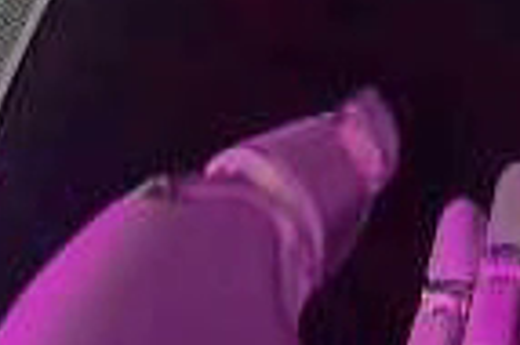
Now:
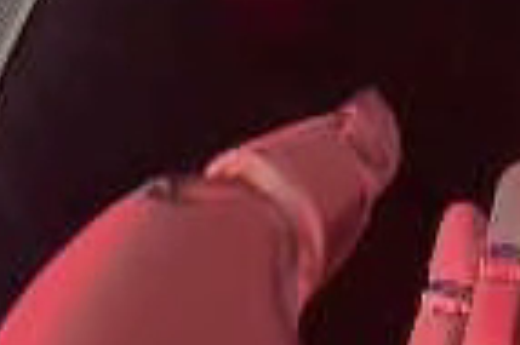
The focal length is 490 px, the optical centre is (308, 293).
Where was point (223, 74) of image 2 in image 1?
[235, 81]
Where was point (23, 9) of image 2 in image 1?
[34, 11]
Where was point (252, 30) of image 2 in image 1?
[264, 37]
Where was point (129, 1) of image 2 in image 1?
[140, 6]
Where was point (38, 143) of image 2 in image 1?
[49, 146]
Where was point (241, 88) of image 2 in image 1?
[253, 96]
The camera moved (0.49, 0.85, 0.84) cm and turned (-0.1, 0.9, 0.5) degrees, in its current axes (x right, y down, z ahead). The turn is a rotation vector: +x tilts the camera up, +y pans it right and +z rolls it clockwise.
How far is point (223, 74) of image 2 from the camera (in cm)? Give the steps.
Same point in image 1: (235, 81)
Lens distortion: too large to triangulate
Estimated depth ~ 92.4 cm
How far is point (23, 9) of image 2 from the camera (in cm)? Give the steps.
Same point in image 1: (34, 11)
Lens distortion: too large to triangulate
Estimated depth ~ 131.3 cm
